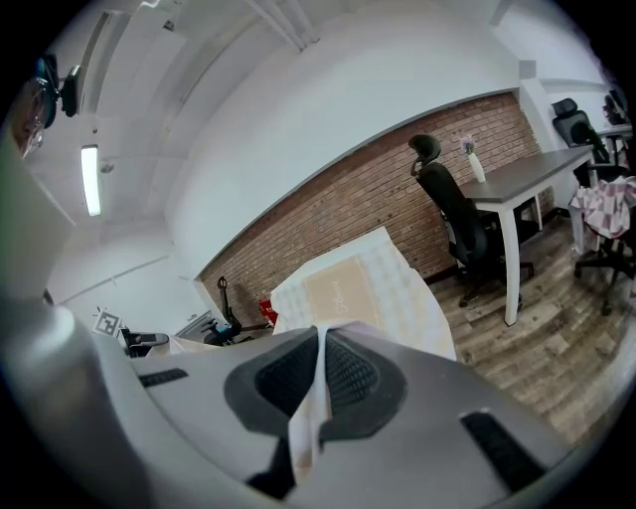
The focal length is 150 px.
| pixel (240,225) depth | 1.7 meters |
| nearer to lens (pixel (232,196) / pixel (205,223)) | pixel (232,196) |
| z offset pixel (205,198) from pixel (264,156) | 0.4 meters |
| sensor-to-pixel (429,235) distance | 1.2 meters |
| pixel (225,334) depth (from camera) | 1.7 meters |
